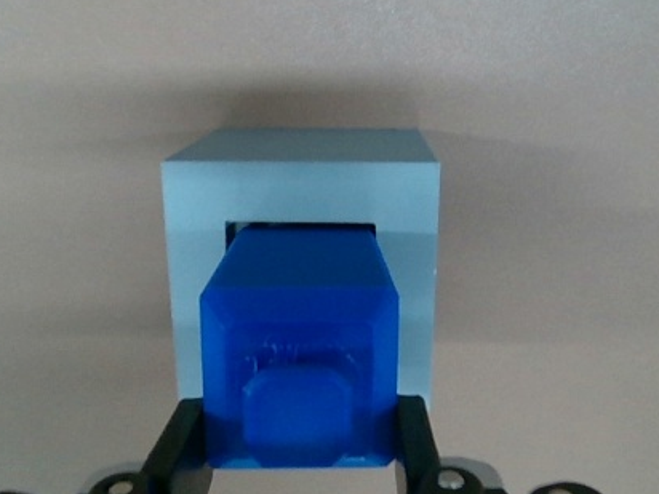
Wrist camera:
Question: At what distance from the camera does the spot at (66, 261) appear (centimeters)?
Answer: 29.5 cm.

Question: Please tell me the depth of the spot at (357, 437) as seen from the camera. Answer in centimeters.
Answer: 14.8 cm.

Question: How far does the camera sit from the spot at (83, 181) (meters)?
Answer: 0.283 m.

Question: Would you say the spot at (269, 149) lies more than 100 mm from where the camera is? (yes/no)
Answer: Yes.

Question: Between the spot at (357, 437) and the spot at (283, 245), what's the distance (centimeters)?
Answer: 6.2 cm.

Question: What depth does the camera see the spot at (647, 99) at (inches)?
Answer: 10.3 in.

